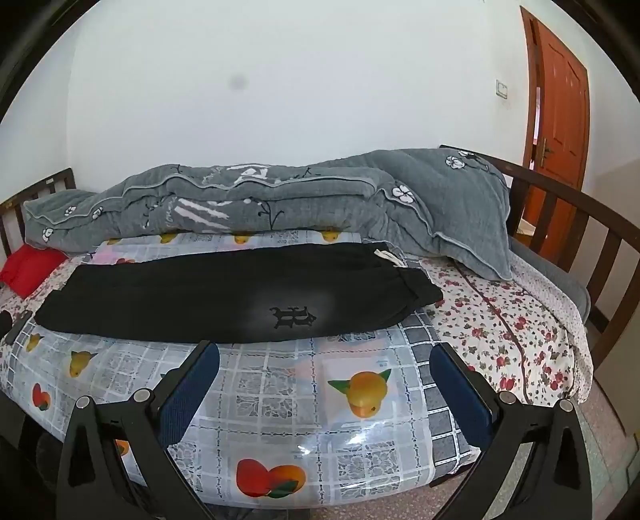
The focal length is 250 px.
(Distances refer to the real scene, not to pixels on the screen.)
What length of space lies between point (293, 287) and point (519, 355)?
0.433 m

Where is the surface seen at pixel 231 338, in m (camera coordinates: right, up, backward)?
(-0.140, -0.098, -0.342)

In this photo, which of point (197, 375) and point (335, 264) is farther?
point (335, 264)

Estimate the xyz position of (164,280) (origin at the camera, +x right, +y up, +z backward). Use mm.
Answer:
(-356, -17, -465)

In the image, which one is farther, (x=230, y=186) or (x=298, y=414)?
(x=230, y=186)

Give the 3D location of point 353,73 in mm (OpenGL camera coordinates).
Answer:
(107, 751, -707)

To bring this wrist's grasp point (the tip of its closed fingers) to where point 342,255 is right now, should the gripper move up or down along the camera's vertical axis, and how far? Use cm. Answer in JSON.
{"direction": "up", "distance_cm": 7.6}

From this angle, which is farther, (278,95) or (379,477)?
(278,95)

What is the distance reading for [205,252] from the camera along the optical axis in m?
0.598

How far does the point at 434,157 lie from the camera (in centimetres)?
66.0

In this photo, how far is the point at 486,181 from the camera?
548 millimetres

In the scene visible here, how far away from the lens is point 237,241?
63.2 cm

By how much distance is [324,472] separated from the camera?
21.6 cm

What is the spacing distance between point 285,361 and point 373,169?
0.584 metres

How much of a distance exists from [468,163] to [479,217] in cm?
20.3

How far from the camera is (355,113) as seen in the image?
0.788 metres

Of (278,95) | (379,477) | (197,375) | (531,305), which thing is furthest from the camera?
(278,95)

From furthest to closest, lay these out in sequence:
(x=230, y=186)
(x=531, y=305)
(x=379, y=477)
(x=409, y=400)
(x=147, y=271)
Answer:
1. (x=230, y=186)
2. (x=147, y=271)
3. (x=531, y=305)
4. (x=409, y=400)
5. (x=379, y=477)

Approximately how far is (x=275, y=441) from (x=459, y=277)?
0.526m

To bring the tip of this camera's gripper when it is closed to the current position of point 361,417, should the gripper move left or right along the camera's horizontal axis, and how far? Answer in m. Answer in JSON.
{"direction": "right", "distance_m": 0.044}

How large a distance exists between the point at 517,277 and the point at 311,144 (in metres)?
0.812

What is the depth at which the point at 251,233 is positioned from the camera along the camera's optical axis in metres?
0.656

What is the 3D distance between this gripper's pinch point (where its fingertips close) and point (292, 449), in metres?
0.203

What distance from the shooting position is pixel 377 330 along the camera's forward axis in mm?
379

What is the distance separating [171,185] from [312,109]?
562 millimetres

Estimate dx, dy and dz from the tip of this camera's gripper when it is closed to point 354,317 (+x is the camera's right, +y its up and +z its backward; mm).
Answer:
(45, -34, -253)

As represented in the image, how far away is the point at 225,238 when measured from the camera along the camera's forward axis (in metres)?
0.635
